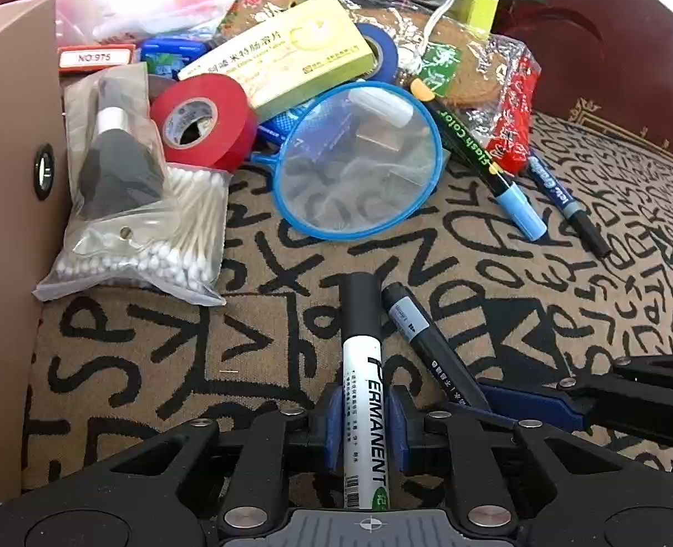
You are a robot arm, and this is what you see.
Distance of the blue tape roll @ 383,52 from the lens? Estimated at 26.2 cm.
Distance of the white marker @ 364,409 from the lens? Estimated at 13.4 cm.
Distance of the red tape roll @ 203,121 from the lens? Estimated at 23.4 cm.
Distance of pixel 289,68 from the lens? Estimated at 24.2 cm.
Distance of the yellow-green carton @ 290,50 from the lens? Estimated at 24.3 cm.
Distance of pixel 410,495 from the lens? Estimated at 14.0 cm.
